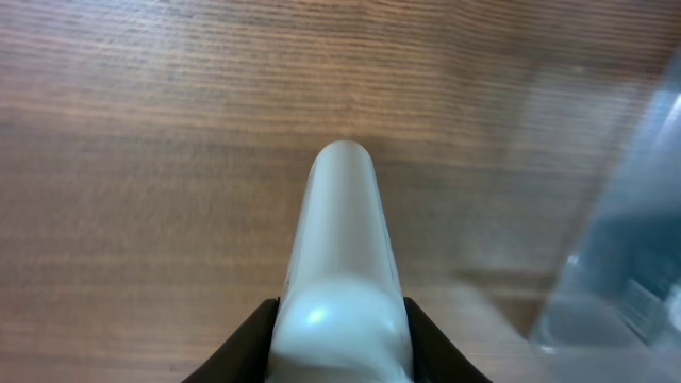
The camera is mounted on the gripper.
Say which is nearer to the lens: the point at column 201, row 152 or the point at column 479, row 357.
=> the point at column 201, row 152
what is distance of the point at column 156, row 210 to the camera
=> 17.0 cm
Estimate how far from the lens the point at column 144, row 142 is.
=> 15.5 cm
Estimate the camera's range to the point at column 488, row 53.
=> 14.8 cm
Give me the range from the camera to the point at column 485, row 51.
=> 14.7 cm
